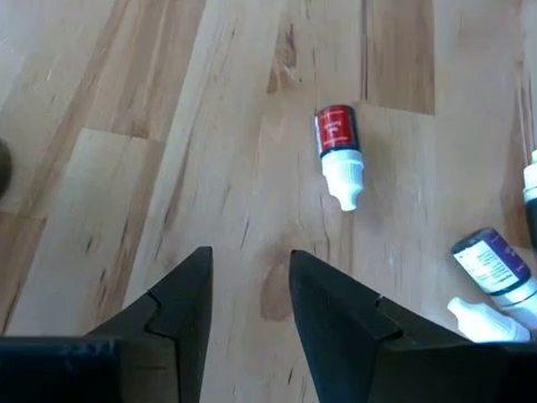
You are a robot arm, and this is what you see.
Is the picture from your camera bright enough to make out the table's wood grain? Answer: Yes, the scene is well lit and the wood grain is easy to see.
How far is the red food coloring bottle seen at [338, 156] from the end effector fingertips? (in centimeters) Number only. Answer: 7.9
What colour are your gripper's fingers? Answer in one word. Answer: Black
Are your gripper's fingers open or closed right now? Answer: My gripper's fingers are open, with a gap between them.
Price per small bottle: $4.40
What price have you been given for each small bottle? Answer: Each small bottle is priced at $4.40.
